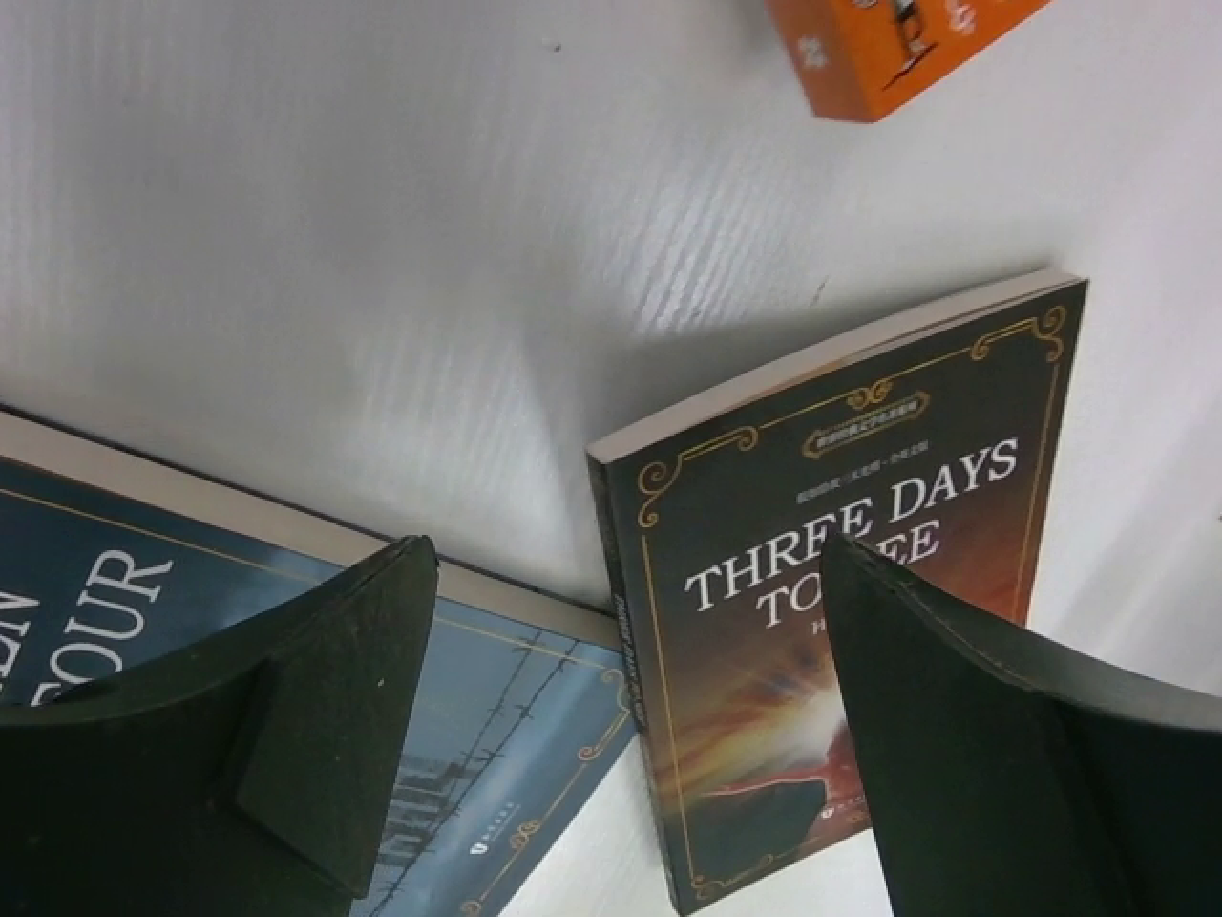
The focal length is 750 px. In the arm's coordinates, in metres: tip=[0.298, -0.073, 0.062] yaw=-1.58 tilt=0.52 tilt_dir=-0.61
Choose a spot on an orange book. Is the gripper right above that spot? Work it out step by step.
Orange book: pixel (863, 56)
Spot straight below the gripper: (596, 504)
Error right in the picture ≈ 0.044 m
Error up in the picture ≈ 0.088 m
Picture right, in the arm's axes = (cos(yaw), sin(yaw)) = (cos(-1.58), sin(-1.58)) = (-0.009, -1.000)
Picture up, in the arm's axes = (-sin(yaw), cos(yaw)) = (1.000, -0.009)
Move = error right × picture right + error up × picture up = 0.044 × (-0.009, -1.000) + 0.088 × (1.000, -0.009) = (0.088, -0.045) m
New position = tip + move = (0.298, -0.073) + (0.088, -0.045) = (0.386, -0.118) m
Length of the move = √(0.088² + (-0.045)²) = 0.099 m
Lined up (within 0.02 m)? 0.099 ≥ 0.02, so no
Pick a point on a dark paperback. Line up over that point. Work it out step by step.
Dark paperback: pixel (902, 434)
Spot straight below the gripper: (596, 504)
Error right in the picture ≈ 0.087 m
Error up in the picture ≈ 0.002 m
Picture right, in the arm's axes = (cos(yaw), sin(yaw)) = (cos(-1.58), sin(-1.58)) = (-0.009, -1.000)
Picture up, in the arm's axes = (-sin(yaw), cos(yaw)) = (1.000, -0.009)
Move = error right × picture right + error up × picture up = 0.087 × (-0.009, -1.000) + 0.002 × (1.000, -0.009) = (0.001, -0.087) m
New position = tip + move = (0.298, -0.073) + (0.001, -0.087) = (0.299, -0.160) m
Length of the move = √(0.001² + (-0.087)²) = 0.087 m
Lined up to begin with (within 0.02 m)? 0.087 ≥ 0.02, so no
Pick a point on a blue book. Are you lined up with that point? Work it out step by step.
Blue book: pixel (134, 558)
Spot straight below the gripper: (596, 504)
Error right in the picture ≈ -0.096 m
Error up in the picture ≈ -0.002 m
Picture right, in the arm's axes = (cos(yaw), sin(yaw)) = (cos(-1.58), sin(-1.58)) = (-0.009, -1.000)
Picture up, in the arm's axes = (-sin(yaw), cos(yaw)) = (1.000, -0.009)
Move = error right × picture right + error up × picture up = -0.096 × (-0.009, -1.000) + (-0.002) × (1.000, -0.009) = (-0.001, 0.096) m
New position = tip + move = (0.298, -0.073) + (-0.001, 0.096) = (0.297, 0.023) m
Length of the move = √((-0.001)² + 0.096²) = 0.096 m
Lined up (within 0.02 m)? 0.096 ≥ 0.02, so no
